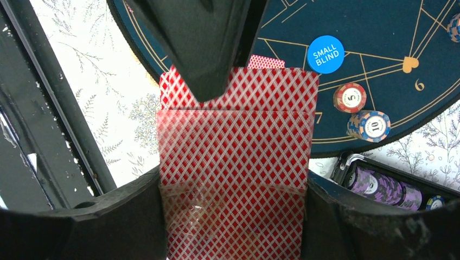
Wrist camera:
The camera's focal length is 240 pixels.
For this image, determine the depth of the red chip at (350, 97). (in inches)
The red chip at (350, 97) sits about 12.4 in away.
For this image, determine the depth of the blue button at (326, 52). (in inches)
The blue button at (326, 52) sits about 12.4 in away.
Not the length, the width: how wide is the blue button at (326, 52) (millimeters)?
Roughly 50 mm.
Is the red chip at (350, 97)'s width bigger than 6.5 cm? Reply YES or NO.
NO
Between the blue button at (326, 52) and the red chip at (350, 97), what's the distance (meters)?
It comes to 0.068 m.
